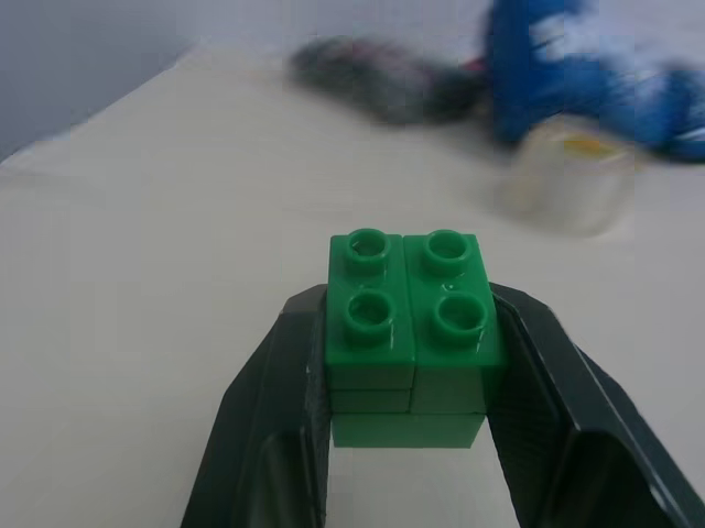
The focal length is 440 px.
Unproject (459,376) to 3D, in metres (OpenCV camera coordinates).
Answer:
(0.018, 0.019, 0.074)

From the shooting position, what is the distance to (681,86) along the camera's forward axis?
1.410ft

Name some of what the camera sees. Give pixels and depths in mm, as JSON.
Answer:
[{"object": "green cube", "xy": [407, 336], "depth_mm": 75}]

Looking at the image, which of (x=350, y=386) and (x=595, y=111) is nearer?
(x=350, y=386)

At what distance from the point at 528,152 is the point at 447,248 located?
0.260 metres

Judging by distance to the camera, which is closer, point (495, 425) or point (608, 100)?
point (495, 425)

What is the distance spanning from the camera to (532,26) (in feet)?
1.291

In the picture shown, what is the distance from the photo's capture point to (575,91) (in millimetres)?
362

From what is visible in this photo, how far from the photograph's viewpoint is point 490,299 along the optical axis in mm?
79

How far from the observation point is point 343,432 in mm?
90

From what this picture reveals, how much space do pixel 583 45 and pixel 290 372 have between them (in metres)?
0.439

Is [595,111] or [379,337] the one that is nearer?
[379,337]

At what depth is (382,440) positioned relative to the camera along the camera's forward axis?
0.302ft

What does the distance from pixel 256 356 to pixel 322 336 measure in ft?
0.041

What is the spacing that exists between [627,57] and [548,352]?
1.466 feet

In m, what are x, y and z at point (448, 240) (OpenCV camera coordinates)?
(0.019, -0.005, 0.085)

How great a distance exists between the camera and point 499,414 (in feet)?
0.253

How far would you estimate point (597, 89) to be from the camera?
367mm
